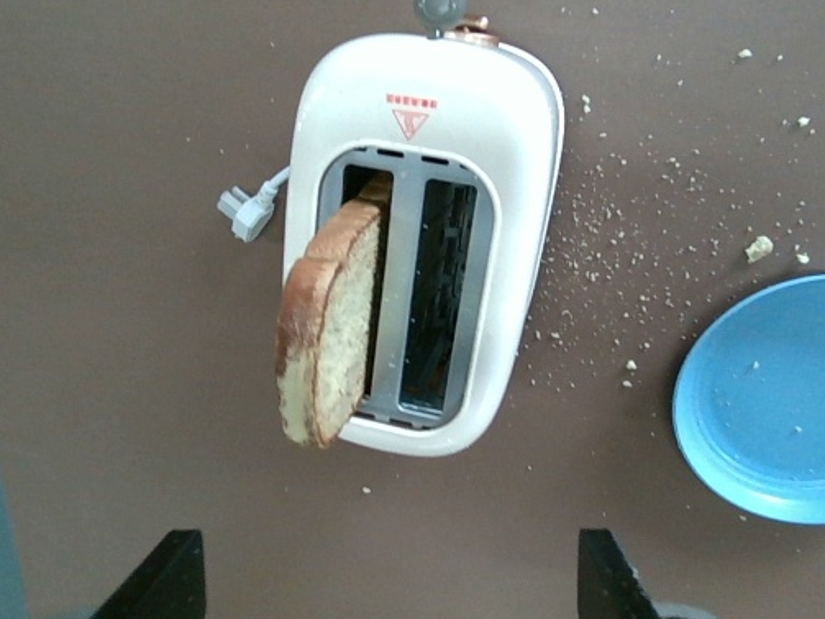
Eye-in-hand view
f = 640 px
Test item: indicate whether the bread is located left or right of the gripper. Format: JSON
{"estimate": "left"}
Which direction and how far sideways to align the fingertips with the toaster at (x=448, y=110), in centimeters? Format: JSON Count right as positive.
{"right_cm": 1.7}
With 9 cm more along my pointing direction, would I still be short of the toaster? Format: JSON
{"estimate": true}
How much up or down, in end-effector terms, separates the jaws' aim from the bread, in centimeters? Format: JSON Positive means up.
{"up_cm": 5.7}
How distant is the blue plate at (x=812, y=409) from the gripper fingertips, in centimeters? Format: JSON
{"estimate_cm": 41.6}
